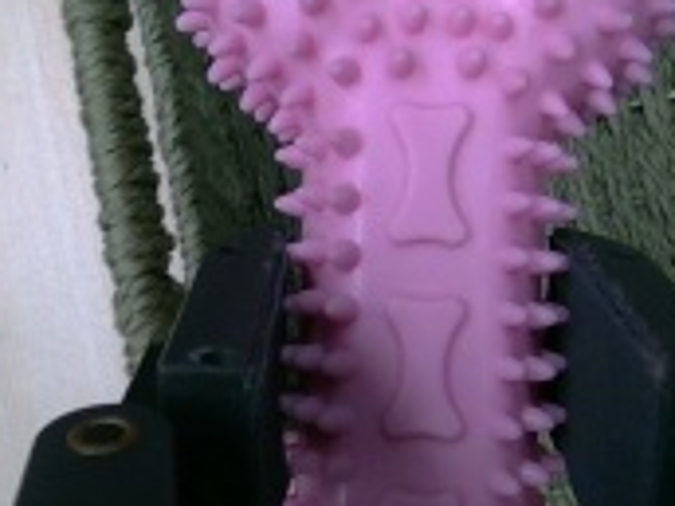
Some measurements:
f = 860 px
i need the depth for the pink spiky bone-shaped toy seen at (x=425, y=174)
Give it in cm. Reply in plain English.
Answer: 7.6 centimetres, roughly.
Compared with the surface at (x=139, y=13), is the surface at (x=237, y=472) farther from the camera? Return a boolean.
Answer: false
Find the depth of the surface at (x=492, y=131). Give it in cm. Reply in plain English.
Answer: Somewhere near 7.7 centimetres.
Who's farther from the camera here, the surface at (x=618, y=5) or the surface at (x=217, y=115)? Reply in plain English.
Answer: The surface at (x=217, y=115) is further.
From the camera, how far is the surface at (x=92, y=472)? Give it in cm. Reply in plain English.
Answer: Its depth is about 6.2 centimetres.
What's the camera depth reading for the surface at (x=339, y=186)? Give it in cm. Reply in plain English.
Answer: I'd say 7.7 centimetres.
Find the real distance, not the image one, between the pink spiky bone-shaped toy seen at (x=425, y=174) and the surface at (x=618, y=5). Give it in cm. Reply in plain English.
Answer: Best guess: 2.4 centimetres.
